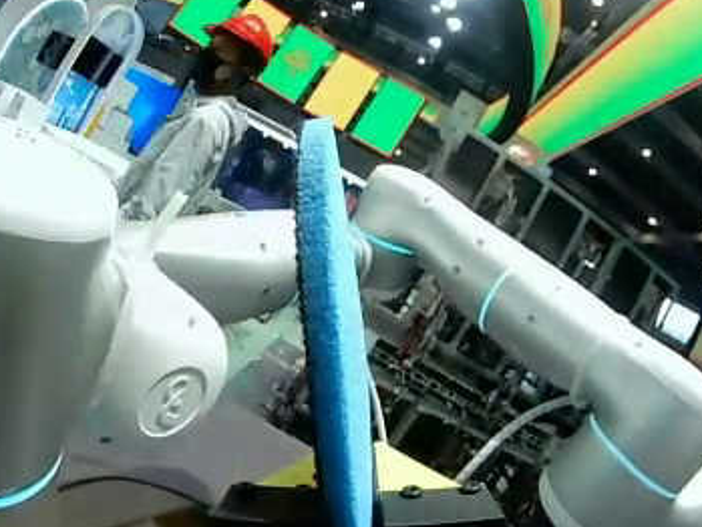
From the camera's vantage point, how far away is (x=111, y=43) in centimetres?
473.0

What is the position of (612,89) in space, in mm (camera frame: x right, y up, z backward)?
(3241, 2268, -4321)

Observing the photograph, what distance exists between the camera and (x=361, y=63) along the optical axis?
7.16m

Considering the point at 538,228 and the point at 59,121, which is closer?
the point at 538,228

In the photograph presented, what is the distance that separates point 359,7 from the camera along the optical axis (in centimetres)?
667.3

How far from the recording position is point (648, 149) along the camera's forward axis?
17.869 feet

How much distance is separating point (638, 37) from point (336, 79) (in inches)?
202.18

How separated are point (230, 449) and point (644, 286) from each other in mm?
2506

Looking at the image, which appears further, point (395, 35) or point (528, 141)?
point (395, 35)

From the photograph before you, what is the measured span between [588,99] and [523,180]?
3.74m

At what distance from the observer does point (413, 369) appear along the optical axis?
2376mm

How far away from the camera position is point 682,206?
19.096 ft

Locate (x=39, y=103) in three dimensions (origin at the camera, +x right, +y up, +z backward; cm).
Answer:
(-396.6, 208.0, -404.8)

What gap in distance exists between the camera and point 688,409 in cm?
23.7

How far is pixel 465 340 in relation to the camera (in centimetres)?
238.3

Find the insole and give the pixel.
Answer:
(338, 471)

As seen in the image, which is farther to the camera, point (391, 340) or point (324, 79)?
point (324, 79)

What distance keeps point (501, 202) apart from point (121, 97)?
20.328 feet
